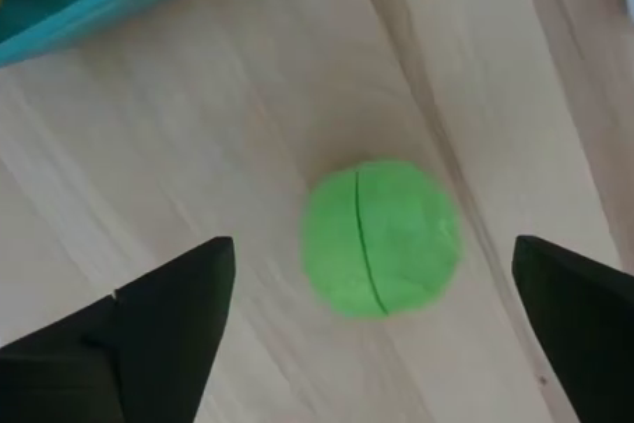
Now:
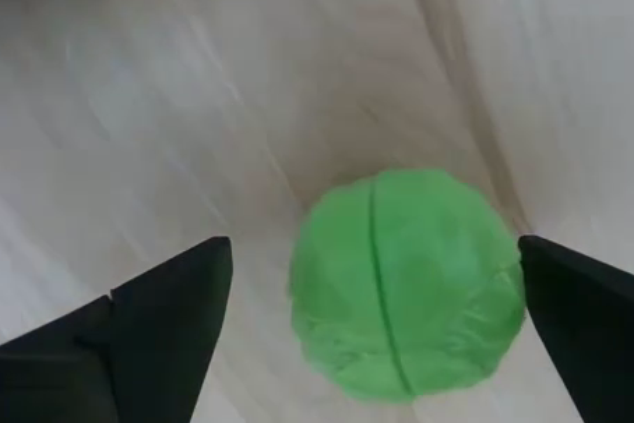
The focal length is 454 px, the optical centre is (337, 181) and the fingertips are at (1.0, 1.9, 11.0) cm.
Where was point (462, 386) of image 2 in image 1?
[419, 303]
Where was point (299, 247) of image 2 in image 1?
[305, 214]
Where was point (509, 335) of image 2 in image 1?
[445, 270]
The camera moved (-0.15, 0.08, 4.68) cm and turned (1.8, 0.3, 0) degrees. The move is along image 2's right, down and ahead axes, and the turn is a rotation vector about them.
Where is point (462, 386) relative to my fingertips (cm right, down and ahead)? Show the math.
Match in image 1: (419, 303)
Lens distortion: small
With the camera's turn undone = (419, 303) rotated by (-1.8, -0.3, 0) degrees = (417, 318)
Disparity in y = 318 - 386 = -68 px
Pixels from centre = 318 - 181 = 137 px
Depth = (focal length × move down - pixels from centre × move ahead) / disparity = (454 × 0.08 - 137 × 4.68) / (-68) = (36.32 - 641.16) / (-68) = -604.84 / (-68) = 8.9 cm
Right of the camera = (x - centre x) × depth / focal length = (462 - 337) × 8.9 / 454 = 2.5 cm
Down from the camera = (y - centre y) × depth / focal length = (386 - 181) × 8.9 / 454 = 4.0 cm
From the fingertips = (right, down, depth) - fingertips = (2.5, 4.0, 8.9) - (1.0, 1.9, 11.0) = (1.5, 2.1, -2.1) cm
Would the fingertips close on that exact spot? maybe
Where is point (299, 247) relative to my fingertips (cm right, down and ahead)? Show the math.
Match in image 1: (305, 214)
Lens distortion: small
With the camera's turn undone = (305, 214) rotated by (-1.8, -0.3, 0) degrees = (303, 228)
Disparity in y = 228 - 247 = -19 px
Pixels from centre = 228 - 181 = 47 px
Depth = (focal length × move down - pixels from centre × move ahead) / disparity = (454 × 0.08 - 47 × 4.68) / (-19) = (36.32 - 219.96) / (-19) = -183.64 / (-19) = 9.7 cm
Right of the camera = (x - centre x) × depth / focal length = (299 - 337) × 9.7 / 454 = -0.8 cm
Down from the camera = (y - centre y) × depth / focal length = (247 - 181) × 9.7 / 454 = 1.4 cm
From the fingertips = (right, down, depth) - fingertips = (-0.8, 1.4, 9.7) - (1.0, 1.9, 11.0) = (-1.8, -0.5, -1.3) cm
Would the fingertips close on that exact spot? yes
